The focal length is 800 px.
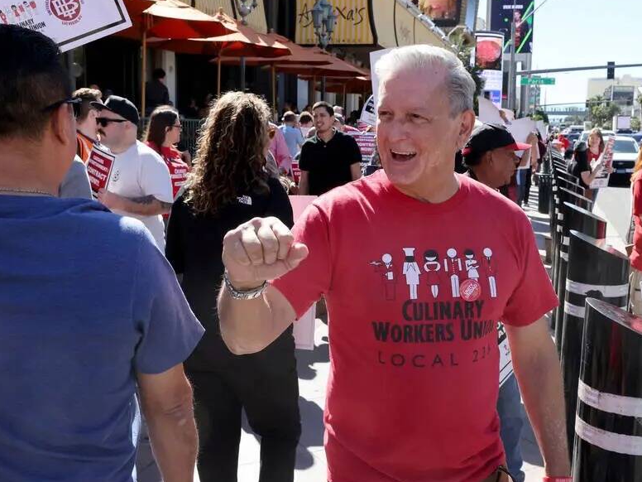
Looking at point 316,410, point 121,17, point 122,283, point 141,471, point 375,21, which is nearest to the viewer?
point 122,283

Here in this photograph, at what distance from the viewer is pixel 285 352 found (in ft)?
10.9

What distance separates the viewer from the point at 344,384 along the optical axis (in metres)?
2.23

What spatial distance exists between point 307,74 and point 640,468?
20555 millimetres

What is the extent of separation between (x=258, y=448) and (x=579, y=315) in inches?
81.7

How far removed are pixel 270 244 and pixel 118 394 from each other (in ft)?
1.54

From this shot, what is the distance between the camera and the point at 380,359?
215cm

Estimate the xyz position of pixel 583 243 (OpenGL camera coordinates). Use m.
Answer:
(1.36, -0.01, -4.11)

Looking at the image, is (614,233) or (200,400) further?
(614,233)

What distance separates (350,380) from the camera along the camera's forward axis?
2.21 m

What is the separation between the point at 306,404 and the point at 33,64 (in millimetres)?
4197

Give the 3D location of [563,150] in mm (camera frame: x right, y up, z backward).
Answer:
(8822, 3291, -28943)

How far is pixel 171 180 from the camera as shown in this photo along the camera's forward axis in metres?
4.89

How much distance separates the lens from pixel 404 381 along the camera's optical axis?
7.03 feet

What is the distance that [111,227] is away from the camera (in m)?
1.67

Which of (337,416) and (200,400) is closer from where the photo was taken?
(337,416)

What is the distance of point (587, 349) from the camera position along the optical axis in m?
2.96

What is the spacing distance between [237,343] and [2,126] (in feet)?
2.44

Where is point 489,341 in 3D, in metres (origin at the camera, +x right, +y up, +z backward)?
(0.48, -0.29, -2.28)

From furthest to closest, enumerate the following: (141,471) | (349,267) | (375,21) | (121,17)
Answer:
1. (375,21)
2. (141,471)
3. (121,17)
4. (349,267)

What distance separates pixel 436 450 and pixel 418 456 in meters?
0.05

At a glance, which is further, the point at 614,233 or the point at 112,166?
the point at 614,233

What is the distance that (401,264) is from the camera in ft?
7.07
